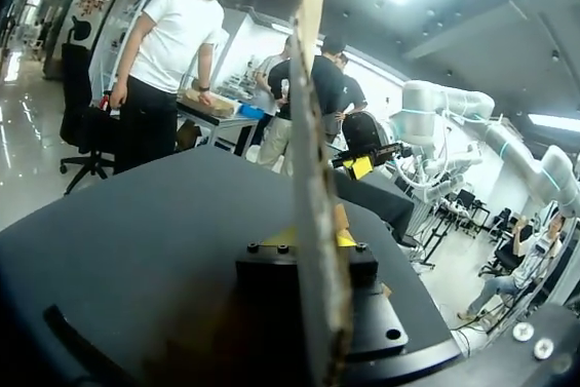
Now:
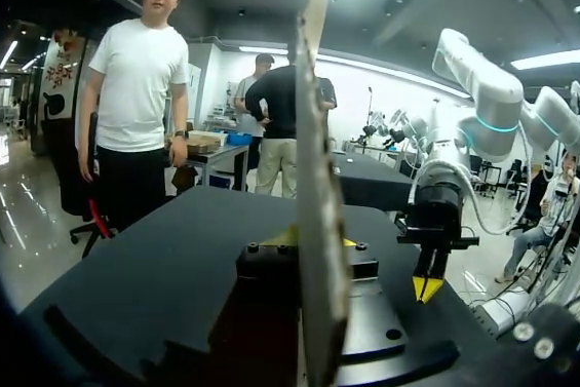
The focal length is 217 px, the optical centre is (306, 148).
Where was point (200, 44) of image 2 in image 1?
[235, 11]
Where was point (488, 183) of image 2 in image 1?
[473, 222]
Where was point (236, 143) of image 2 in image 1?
[248, 115]
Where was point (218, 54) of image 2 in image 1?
[249, 25]
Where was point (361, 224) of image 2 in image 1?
[362, 224]
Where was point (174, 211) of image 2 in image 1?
[184, 164]
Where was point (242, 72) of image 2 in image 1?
[270, 49]
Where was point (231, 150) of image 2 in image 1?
[241, 120]
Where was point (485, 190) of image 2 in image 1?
[468, 228]
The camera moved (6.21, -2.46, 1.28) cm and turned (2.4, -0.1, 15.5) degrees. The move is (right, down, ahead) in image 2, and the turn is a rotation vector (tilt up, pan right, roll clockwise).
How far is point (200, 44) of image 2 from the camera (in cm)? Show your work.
Match in image 1: (235, 11)
Lens distortion: too large to triangulate
Depth by eye: about 380.6 cm
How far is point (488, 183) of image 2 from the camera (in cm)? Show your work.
Match in image 1: (473, 222)
Lens distortion: too large to triangulate
Depth by eye: about 360.7 cm
